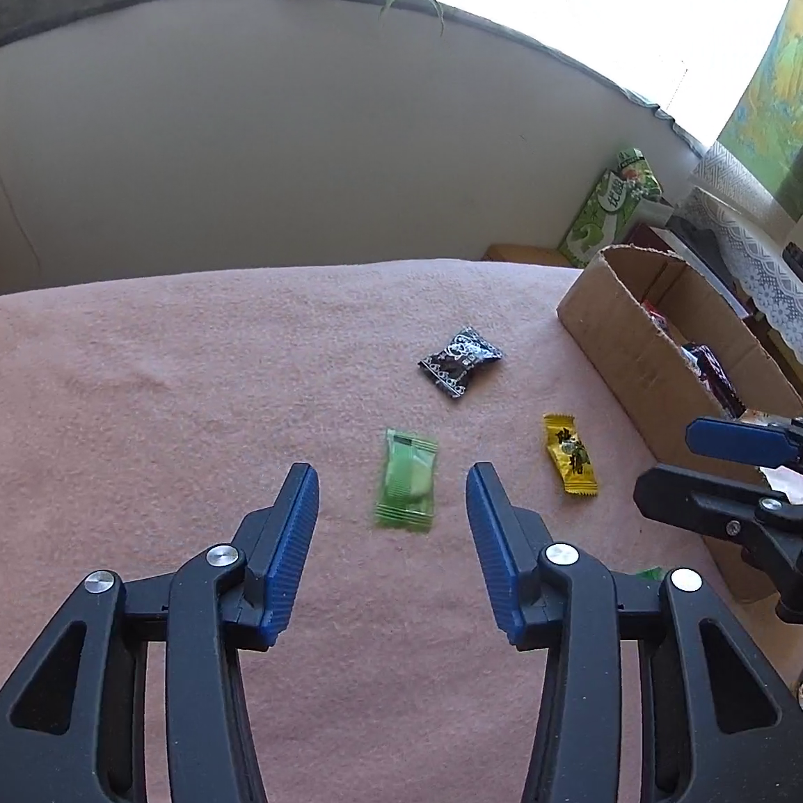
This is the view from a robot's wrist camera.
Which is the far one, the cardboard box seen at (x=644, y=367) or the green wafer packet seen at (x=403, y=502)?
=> The cardboard box.
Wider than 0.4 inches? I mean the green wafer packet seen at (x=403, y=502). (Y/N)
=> Y.
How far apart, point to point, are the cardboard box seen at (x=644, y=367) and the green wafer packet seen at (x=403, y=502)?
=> 6.6 inches.
